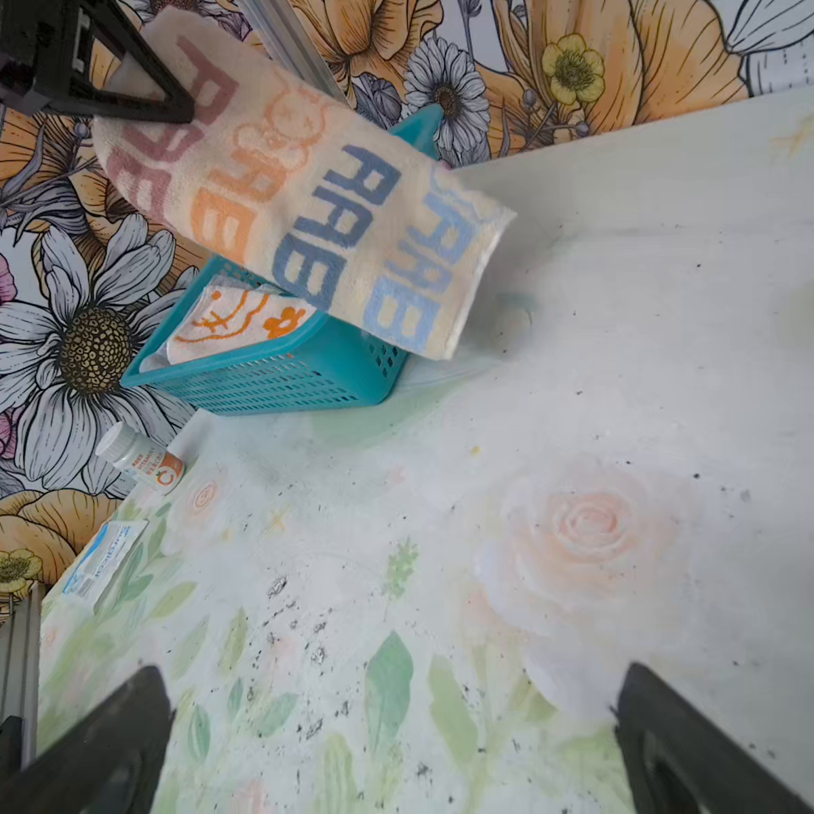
So how far away from us is the lettered towel seen at [293, 188] in this picture? 28.7 cm.
how much sideways and how much vertical for the gripper to target the lettered towel seen at [293, 188] Left 5.8 cm; up 8.6 cm.
